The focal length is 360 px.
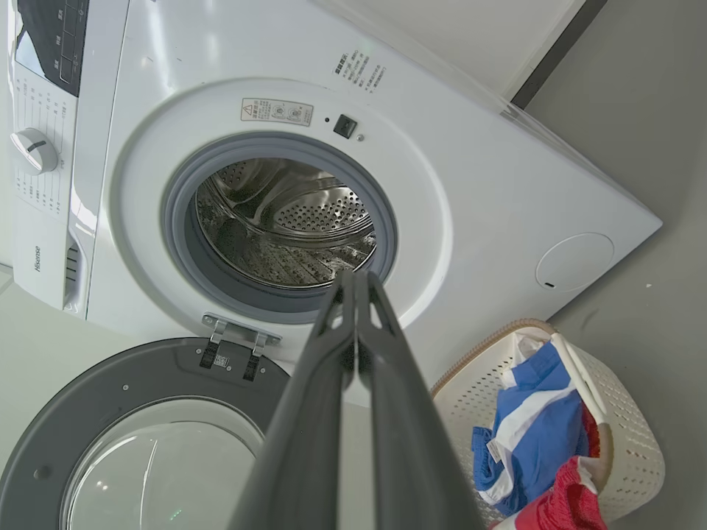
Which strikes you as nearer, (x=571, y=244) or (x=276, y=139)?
(x=276, y=139)

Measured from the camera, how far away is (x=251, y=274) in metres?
0.671

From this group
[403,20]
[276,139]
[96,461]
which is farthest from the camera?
[403,20]

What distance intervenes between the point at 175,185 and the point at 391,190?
282mm

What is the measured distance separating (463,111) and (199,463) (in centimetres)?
61.3

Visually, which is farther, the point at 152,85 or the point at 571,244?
the point at 571,244

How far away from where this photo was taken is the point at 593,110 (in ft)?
2.409

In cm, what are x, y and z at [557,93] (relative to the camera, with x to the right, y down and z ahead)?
(49.0, -41.2, 85.6)

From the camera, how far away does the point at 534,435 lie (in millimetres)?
469

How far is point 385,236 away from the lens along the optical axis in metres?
0.523

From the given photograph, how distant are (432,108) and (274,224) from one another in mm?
631

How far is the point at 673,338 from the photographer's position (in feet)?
1.527

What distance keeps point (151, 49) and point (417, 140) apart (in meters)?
0.294

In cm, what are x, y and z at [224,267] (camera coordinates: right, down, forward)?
(-22.5, 0.4, 62.7)

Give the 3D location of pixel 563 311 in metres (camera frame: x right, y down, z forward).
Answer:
(0.364, 0.080, 0.629)

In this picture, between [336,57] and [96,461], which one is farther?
[96,461]

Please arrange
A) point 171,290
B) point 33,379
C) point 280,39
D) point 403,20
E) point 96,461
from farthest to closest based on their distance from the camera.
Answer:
point 33,379 > point 403,20 > point 171,290 > point 96,461 > point 280,39

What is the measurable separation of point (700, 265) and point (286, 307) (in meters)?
0.612

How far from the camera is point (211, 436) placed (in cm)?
56.4

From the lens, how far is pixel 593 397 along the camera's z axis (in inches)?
14.98

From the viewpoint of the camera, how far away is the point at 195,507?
21.19 inches

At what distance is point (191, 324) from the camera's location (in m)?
0.638

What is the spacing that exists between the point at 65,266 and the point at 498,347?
26.45 inches
